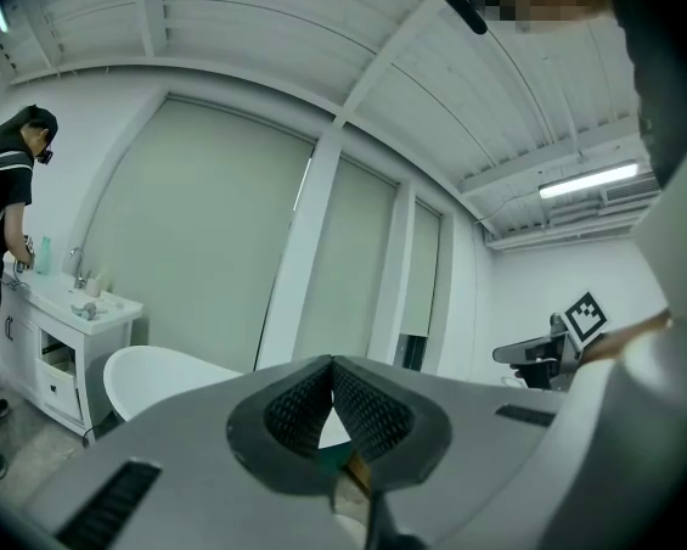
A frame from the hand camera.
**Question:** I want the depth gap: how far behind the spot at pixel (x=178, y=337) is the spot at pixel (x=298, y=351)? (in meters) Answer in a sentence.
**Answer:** It's 0.52 meters farther away.

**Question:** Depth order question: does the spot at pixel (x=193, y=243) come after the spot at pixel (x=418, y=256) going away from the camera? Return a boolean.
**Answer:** False

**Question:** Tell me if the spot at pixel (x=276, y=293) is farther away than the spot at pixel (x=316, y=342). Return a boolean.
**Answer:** False

